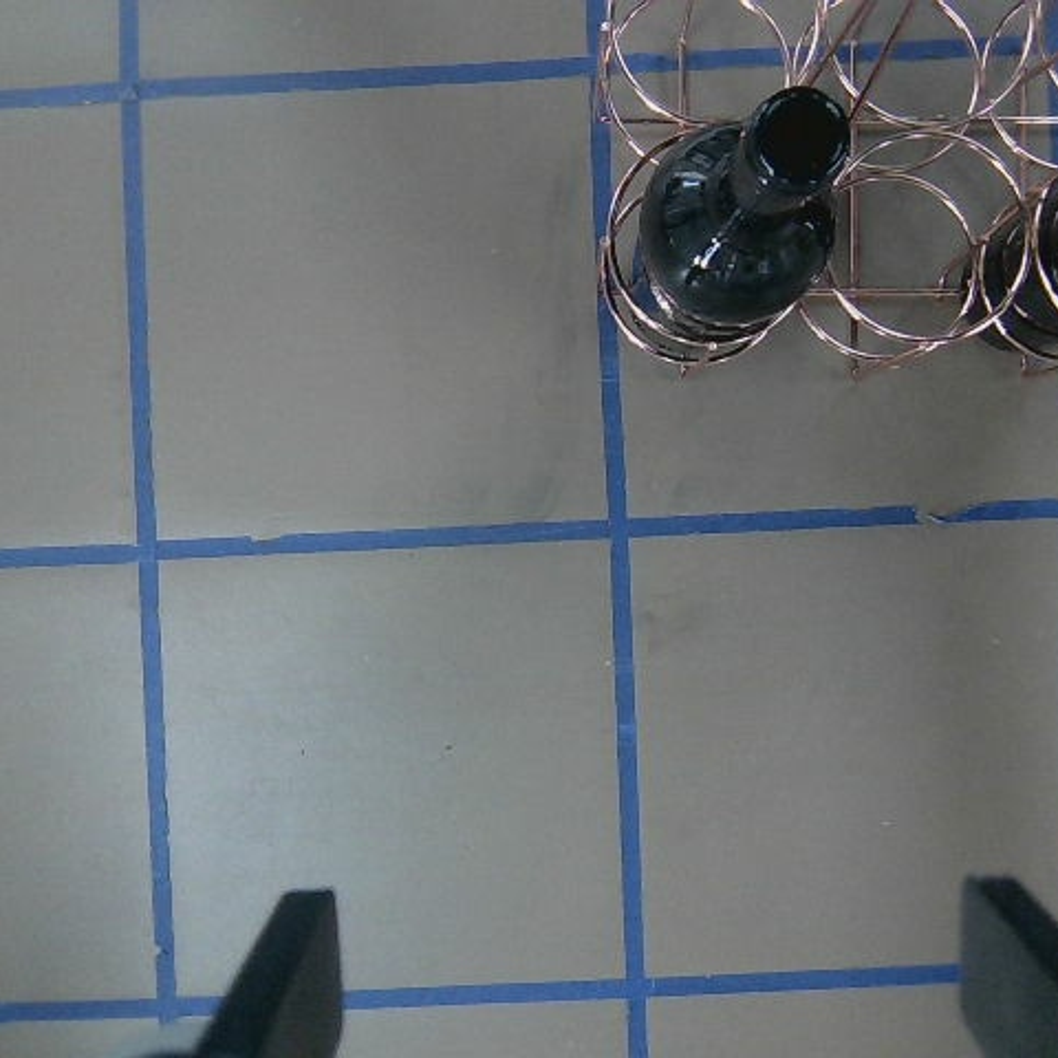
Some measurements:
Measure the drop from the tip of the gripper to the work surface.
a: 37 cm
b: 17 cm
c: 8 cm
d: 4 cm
a
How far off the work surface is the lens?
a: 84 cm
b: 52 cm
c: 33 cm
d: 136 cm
b
